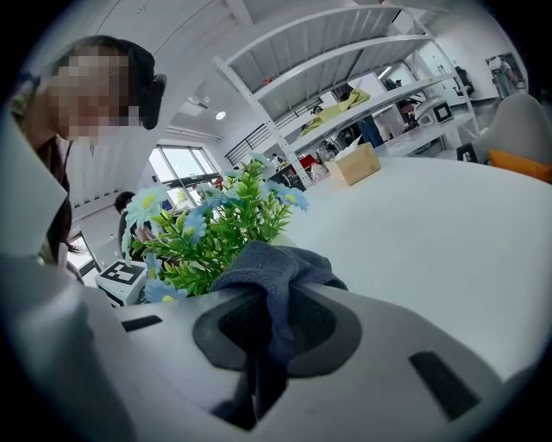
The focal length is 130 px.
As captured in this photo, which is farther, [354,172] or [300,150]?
[300,150]

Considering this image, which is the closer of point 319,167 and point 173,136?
point 319,167

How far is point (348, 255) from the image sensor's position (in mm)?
148

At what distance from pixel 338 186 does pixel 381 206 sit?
0.249m

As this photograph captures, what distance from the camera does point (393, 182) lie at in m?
0.216

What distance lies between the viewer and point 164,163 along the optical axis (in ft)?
11.802

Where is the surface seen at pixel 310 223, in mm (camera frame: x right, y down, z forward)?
(75, 13, 301)

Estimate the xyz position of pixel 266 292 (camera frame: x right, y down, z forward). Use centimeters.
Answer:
(-0.9, 5.0, 8.1)

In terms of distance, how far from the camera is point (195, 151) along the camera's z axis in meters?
5.022

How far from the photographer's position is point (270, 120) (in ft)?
2.271

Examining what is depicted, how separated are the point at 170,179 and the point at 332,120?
520.4 cm

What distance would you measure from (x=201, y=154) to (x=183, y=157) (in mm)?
1020

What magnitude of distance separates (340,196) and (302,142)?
58.3 cm

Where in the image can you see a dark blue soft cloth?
(271, 268)

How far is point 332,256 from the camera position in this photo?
16.3 cm

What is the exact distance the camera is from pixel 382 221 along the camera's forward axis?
15.5 centimetres

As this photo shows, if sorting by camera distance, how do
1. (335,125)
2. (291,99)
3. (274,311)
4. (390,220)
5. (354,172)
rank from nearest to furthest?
(274,311), (390,220), (354,172), (335,125), (291,99)

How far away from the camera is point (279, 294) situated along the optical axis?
80 millimetres
